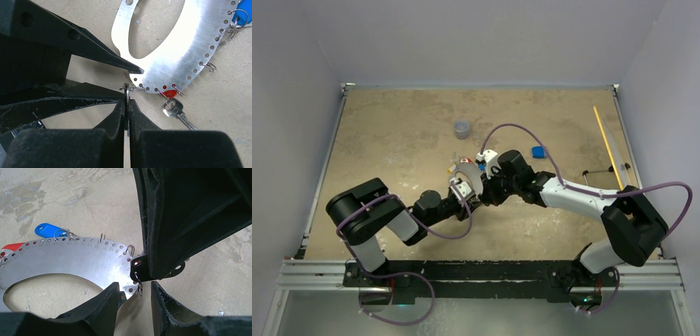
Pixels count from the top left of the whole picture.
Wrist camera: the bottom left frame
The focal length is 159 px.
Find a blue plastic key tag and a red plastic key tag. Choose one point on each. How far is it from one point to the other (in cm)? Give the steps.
Blue plastic key tag: pixel (48, 230), depth ~ 21.1 cm
Red plastic key tag: pixel (13, 246), depth ~ 20.0 cm
Difference across the image ~ 4.4 cm
Depth difference = 21.1 - 20.0 = 1.1 cm
Distance = sqrt(difference across the image**2 + depth difference**2) = sqrt(4.4**2 + 1.1**2) = 4.5 cm
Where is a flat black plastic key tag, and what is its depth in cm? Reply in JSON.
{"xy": [136, 271], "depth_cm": 12.1}
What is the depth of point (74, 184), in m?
0.27
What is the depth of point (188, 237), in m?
0.10
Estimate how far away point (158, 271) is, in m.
0.12
